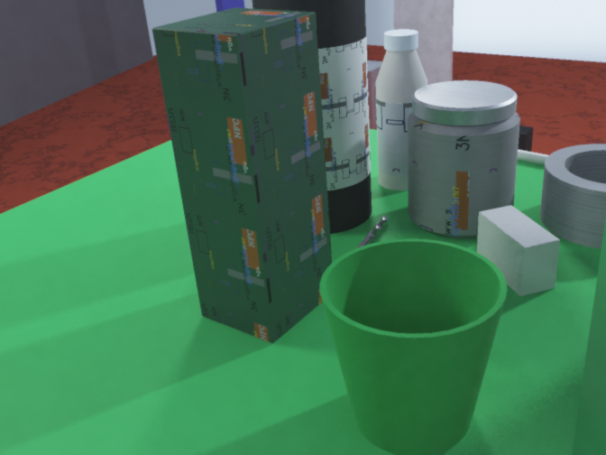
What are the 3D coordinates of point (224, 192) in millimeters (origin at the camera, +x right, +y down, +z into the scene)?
(-47, -21, 400)

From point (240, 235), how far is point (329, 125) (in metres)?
0.154

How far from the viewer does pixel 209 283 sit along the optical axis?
0.446 m

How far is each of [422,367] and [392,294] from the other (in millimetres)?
81

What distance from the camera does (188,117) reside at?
0.392 meters

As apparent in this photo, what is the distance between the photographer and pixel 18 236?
1.993 feet

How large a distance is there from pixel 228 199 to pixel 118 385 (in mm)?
131

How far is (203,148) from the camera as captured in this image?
395mm

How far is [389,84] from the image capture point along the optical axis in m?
0.593

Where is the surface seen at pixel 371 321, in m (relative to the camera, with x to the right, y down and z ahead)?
(0.039, 0.053, 0.375)

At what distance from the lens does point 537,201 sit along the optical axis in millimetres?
589

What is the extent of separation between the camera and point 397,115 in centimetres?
60.1

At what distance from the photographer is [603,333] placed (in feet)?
0.876

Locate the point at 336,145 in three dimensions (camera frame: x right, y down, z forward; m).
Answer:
(0.027, -0.065, 0.531)

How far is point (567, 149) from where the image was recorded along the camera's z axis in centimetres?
56.8

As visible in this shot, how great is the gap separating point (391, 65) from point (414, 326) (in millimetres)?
291

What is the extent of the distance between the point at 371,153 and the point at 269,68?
0.371 m

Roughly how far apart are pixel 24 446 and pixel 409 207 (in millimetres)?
338
